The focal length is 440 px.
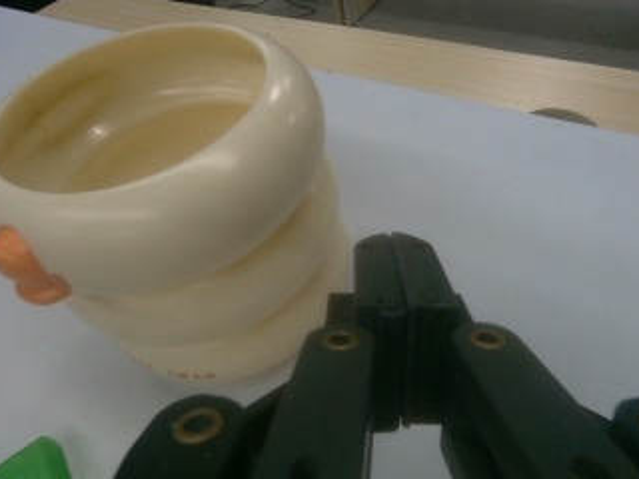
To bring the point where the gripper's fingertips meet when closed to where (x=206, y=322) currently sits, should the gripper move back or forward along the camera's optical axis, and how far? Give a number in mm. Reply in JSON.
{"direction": "forward", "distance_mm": 25}

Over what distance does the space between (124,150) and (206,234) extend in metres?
0.08

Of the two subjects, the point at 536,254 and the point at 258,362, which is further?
the point at 536,254

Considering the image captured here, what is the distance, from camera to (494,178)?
222mm

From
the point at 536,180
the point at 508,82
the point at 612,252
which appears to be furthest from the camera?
the point at 508,82

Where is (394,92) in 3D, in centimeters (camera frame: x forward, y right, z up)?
(28.1, 4.9, 9.6)

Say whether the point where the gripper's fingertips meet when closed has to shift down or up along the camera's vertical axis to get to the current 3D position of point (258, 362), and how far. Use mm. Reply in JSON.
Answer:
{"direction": "down", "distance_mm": 39}

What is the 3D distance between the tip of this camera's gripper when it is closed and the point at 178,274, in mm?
54

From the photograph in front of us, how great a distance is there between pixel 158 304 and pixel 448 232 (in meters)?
0.13

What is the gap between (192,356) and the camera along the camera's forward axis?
0.15 m

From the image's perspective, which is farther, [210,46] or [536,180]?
[536,180]

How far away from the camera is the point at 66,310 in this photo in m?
0.21

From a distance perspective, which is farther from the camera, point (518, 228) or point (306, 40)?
point (306, 40)

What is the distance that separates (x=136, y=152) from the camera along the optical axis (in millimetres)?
173

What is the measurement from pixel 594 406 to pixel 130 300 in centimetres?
15.9

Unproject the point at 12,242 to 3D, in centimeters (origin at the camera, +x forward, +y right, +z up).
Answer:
(11.0, -7.4, -0.1)

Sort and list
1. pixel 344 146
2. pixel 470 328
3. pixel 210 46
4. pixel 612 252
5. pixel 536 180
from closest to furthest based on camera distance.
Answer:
pixel 470 328 < pixel 210 46 < pixel 612 252 < pixel 536 180 < pixel 344 146

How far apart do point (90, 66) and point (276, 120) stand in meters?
0.10

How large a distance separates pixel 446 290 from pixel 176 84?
137 mm

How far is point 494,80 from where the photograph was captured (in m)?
0.31

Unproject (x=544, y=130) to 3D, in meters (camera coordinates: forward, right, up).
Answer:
(0.238, 0.128, 0.062)

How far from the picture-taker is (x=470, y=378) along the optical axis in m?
0.06

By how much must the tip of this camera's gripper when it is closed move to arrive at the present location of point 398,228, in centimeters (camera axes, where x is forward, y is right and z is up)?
(10.0, 2.2, 1.2)

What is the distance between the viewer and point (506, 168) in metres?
0.23

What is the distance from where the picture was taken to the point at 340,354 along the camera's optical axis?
6.7cm

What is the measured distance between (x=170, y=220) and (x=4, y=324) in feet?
0.56

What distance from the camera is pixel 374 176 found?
0.24 meters
